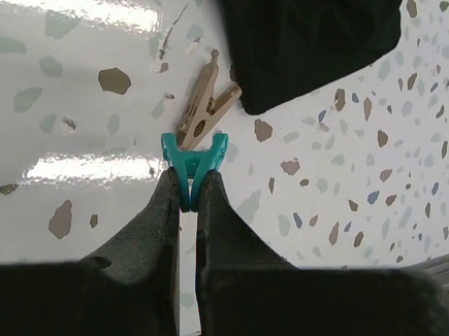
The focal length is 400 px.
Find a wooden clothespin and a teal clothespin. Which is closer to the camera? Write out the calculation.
Wooden clothespin: at (204, 110), depth ≈ 24.6 cm
Teal clothespin: at (193, 165), depth ≈ 15.4 cm
Comparison: 15.4 < 24.6
Answer: teal clothespin
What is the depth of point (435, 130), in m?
0.439
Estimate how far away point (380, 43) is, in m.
0.307
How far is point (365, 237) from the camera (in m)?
0.386
